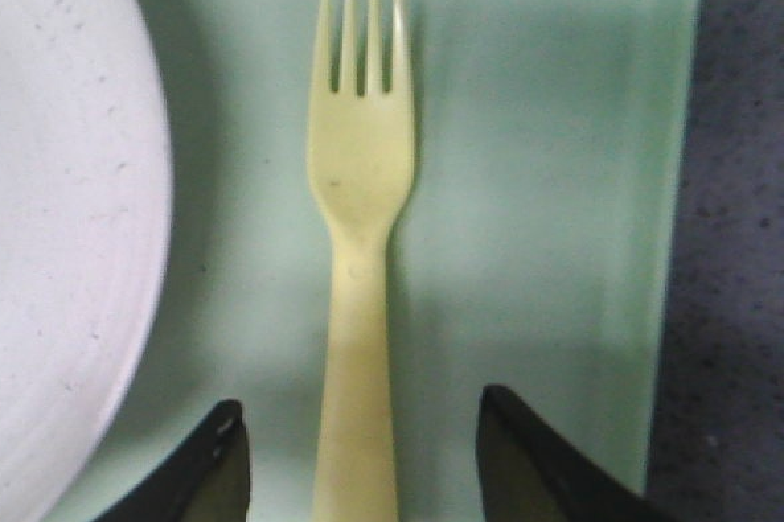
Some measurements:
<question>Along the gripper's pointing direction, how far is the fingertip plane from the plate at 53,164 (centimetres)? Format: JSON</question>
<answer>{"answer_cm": 5.9}</answer>
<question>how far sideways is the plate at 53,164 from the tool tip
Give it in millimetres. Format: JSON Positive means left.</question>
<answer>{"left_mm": 77}</answer>
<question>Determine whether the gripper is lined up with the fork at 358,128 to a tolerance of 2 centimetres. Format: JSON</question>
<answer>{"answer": false}</answer>
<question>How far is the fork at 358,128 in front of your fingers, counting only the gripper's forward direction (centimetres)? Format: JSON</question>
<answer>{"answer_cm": 5.7}</answer>
